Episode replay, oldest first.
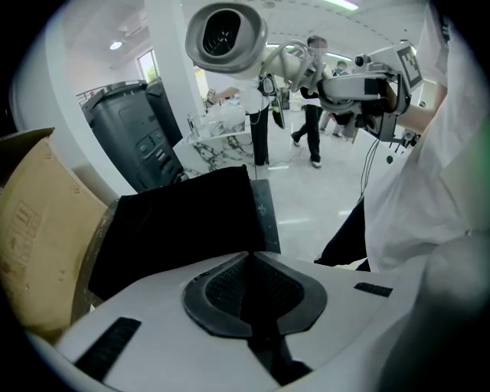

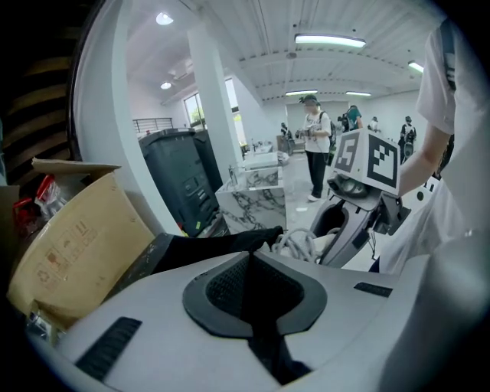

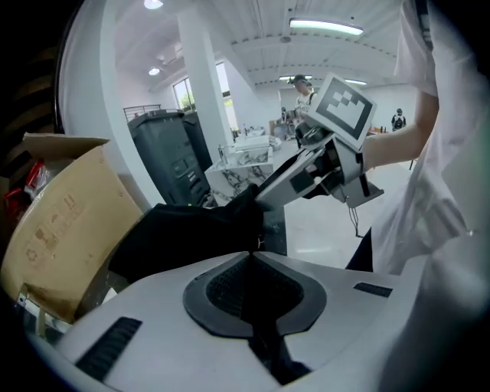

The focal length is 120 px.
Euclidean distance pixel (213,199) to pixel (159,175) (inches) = 23.7
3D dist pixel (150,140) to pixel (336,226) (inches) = 71.2
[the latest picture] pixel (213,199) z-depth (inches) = 48.6
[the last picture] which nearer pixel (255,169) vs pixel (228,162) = pixel (255,169)
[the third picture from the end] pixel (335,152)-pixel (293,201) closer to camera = pixel (293,201)
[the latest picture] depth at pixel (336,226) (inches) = 39.7
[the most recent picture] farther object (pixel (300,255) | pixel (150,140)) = pixel (300,255)
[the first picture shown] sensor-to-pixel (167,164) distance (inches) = 34.2
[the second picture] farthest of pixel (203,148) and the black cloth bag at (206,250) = pixel (203,148)
